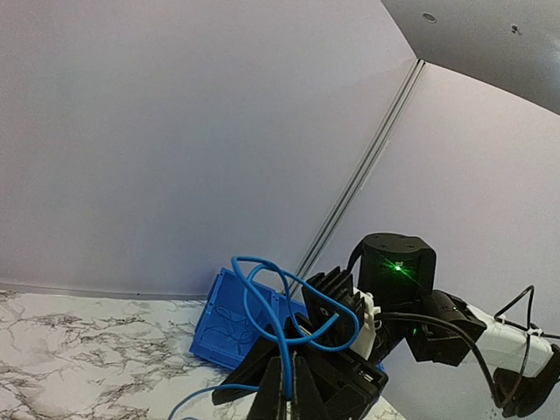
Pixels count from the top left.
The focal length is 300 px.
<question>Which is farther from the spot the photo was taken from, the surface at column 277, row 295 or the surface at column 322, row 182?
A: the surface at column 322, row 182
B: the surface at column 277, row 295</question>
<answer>A</answer>
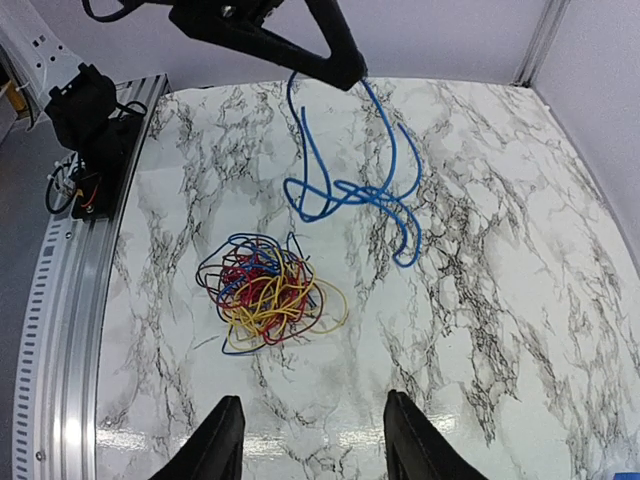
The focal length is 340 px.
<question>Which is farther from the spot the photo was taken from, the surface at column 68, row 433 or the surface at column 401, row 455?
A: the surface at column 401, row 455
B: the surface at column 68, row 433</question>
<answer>B</answer>
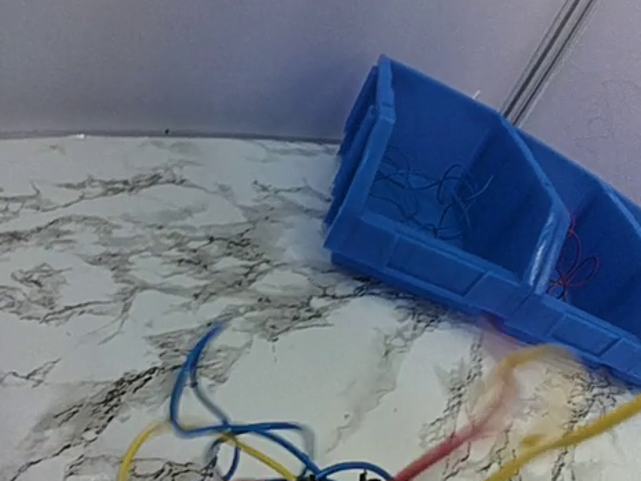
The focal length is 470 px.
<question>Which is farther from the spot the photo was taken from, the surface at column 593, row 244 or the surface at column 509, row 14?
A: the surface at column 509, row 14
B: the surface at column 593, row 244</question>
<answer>A</answer>
